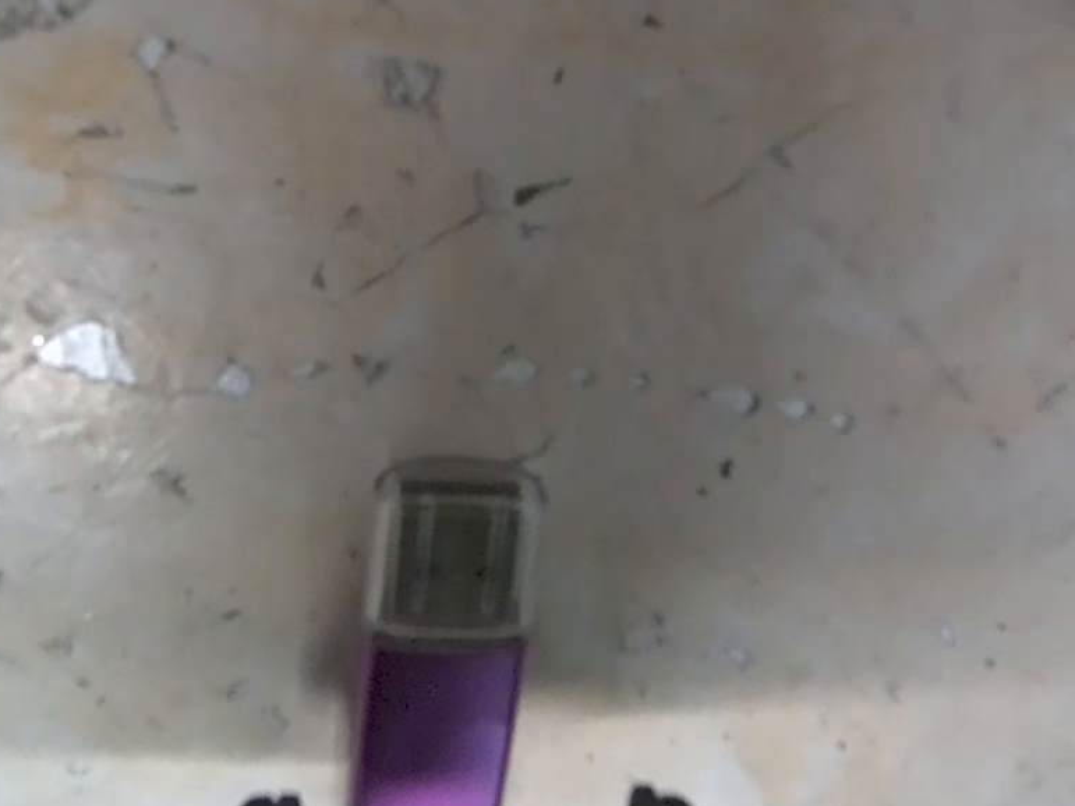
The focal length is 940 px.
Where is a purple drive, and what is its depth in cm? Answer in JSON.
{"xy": [456, 505], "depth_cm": 8.7}
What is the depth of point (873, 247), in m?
0.089
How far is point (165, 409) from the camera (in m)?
0.088
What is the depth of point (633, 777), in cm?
11.2
